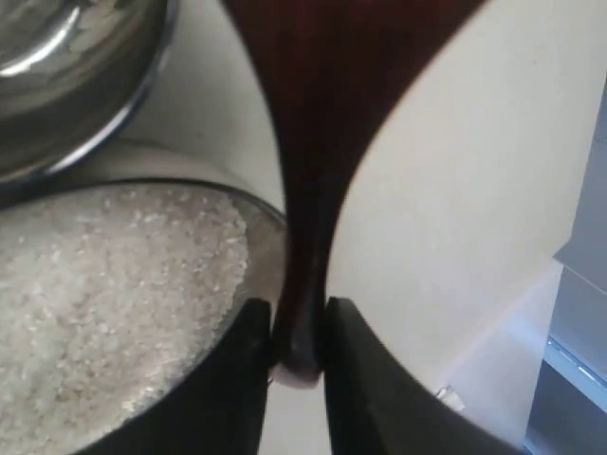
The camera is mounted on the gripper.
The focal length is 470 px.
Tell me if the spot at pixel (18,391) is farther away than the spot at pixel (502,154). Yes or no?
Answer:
no
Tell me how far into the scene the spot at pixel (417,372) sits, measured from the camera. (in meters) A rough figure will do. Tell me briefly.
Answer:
Roughly 0.48 m from the viewpoint.
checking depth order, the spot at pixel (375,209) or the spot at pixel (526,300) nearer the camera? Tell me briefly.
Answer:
Pretty sure it's the spot at pixel (375,209).
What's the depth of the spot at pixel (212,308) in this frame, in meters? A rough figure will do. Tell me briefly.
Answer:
Approximately 0.17 m.
